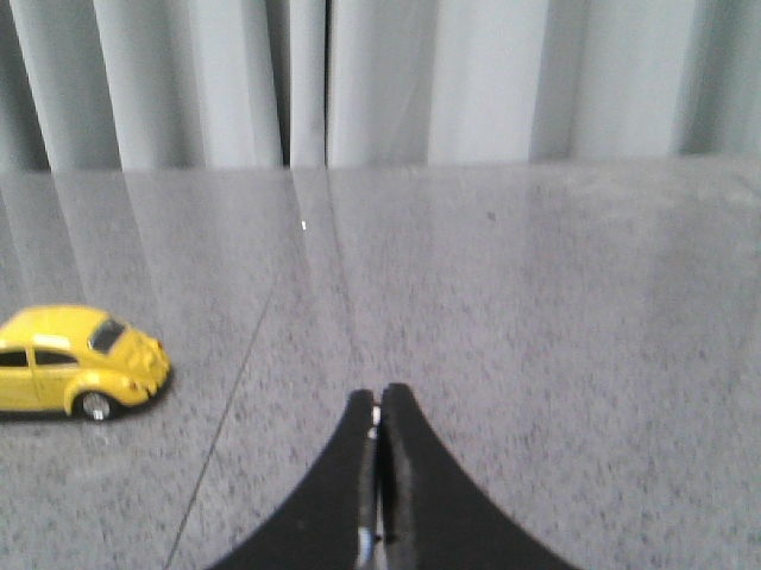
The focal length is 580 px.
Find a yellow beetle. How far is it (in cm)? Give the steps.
Location: (73, 359)
Endpoints: (78, 412), (89, 308)
Apparent size = √((89 - 78)² + (412 - 308)²) = 105 px
Real size ≈ 4.9 cm
Distance = focal length · real size / apparent size = 580 · 4.9 / 105 = 27.1 cm
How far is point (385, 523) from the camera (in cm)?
9.2
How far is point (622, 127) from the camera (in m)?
0.674
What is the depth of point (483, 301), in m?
0.367
